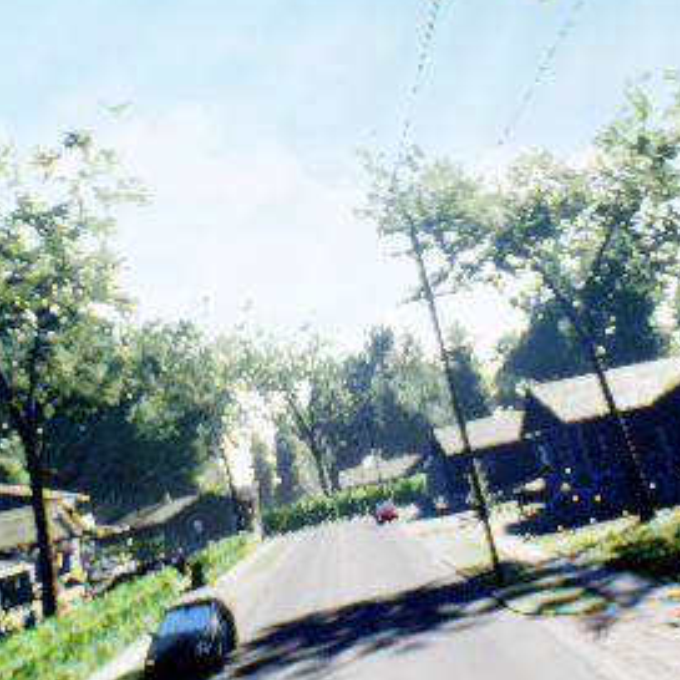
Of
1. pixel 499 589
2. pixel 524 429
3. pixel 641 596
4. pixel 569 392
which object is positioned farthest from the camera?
pixel 524 429

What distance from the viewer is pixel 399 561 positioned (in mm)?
39610

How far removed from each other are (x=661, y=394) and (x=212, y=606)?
2667cm

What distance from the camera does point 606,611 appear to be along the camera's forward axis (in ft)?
63.0

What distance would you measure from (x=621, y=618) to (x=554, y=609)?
2.52 m

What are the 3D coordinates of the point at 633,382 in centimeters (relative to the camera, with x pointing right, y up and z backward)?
(1594, -182, -4453)

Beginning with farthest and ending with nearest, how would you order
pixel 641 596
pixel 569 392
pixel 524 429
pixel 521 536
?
pixel 524 429
pixel 569 392
pixel 521 536
pixel 641 596

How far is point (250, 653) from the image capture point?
24.5 meters

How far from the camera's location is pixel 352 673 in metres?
19.0

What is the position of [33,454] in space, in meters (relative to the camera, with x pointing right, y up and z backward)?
(-13.42, -4.59, -36.55)

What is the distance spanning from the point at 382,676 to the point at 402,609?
8.18 metres

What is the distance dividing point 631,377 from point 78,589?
1523 inches

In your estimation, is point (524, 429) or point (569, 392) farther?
point (524, 429)

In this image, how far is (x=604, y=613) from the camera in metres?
19.0

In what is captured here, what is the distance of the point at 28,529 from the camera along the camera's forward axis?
52049mm

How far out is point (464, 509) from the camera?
66590 mm

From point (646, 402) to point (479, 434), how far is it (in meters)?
30.6

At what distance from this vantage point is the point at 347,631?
24.5 m

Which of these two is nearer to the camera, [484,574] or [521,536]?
[484,574]

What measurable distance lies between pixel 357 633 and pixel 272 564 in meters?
31.6

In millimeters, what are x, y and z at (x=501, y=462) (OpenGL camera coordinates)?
(13538, -9332, -69925)

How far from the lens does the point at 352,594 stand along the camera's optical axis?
106 feet
